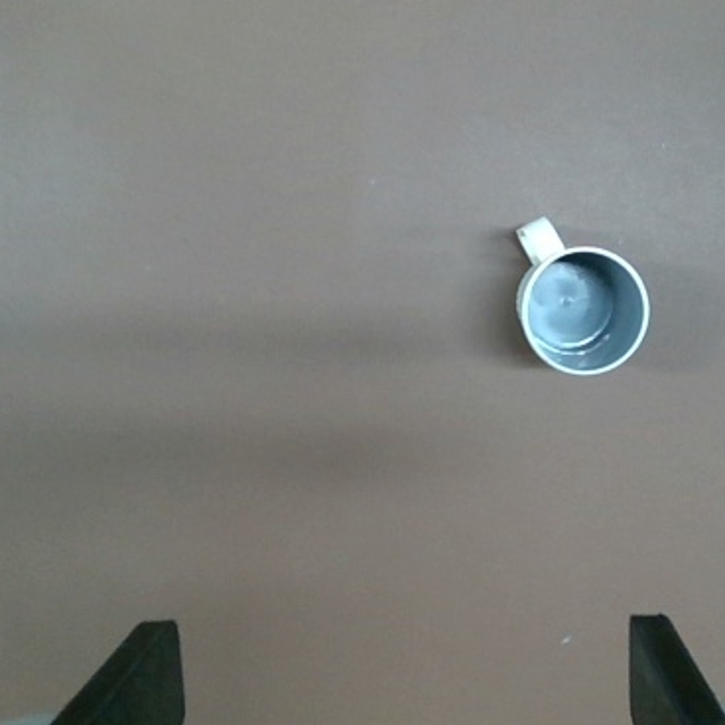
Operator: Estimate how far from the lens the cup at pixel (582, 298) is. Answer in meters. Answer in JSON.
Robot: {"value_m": 0.573}
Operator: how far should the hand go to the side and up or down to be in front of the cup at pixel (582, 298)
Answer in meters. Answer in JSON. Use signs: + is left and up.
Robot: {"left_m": -0.108, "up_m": 0.052}
